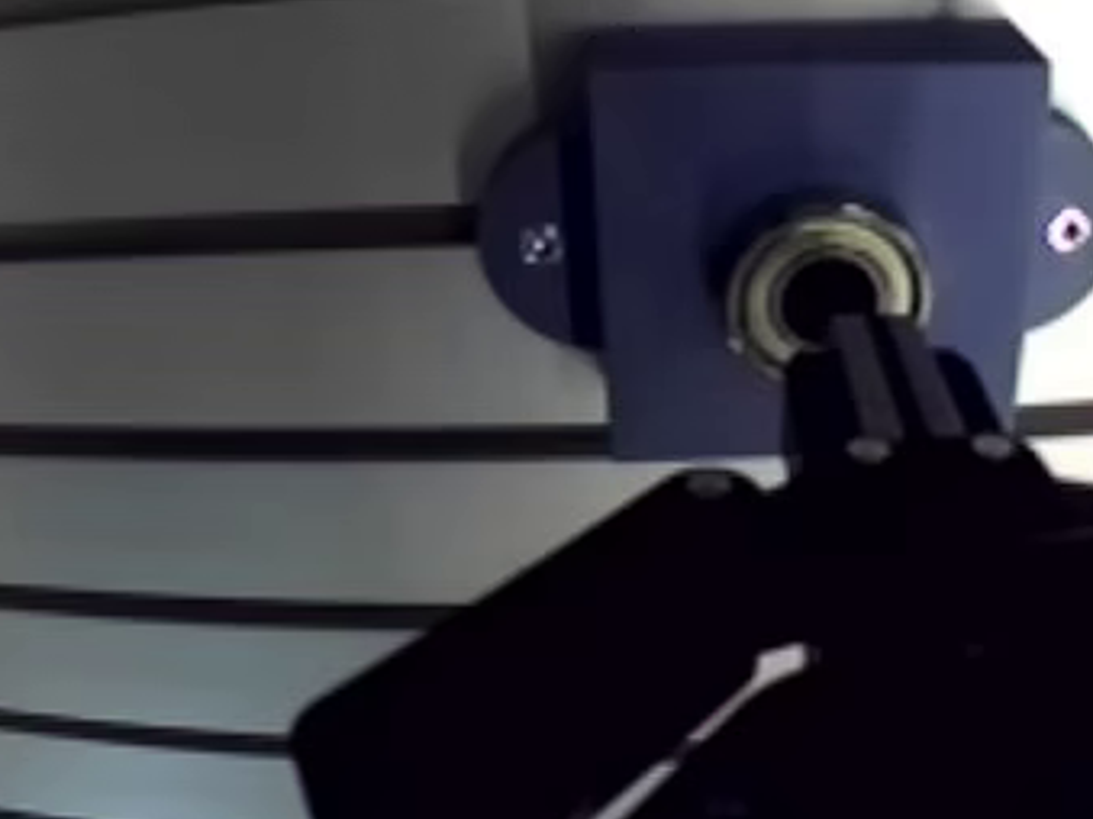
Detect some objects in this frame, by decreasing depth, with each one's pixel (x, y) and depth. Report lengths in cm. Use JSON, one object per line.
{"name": "metal ring", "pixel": [875, 246], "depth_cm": 19.7}
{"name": "blue block", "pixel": [694, 137], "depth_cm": 19.7}

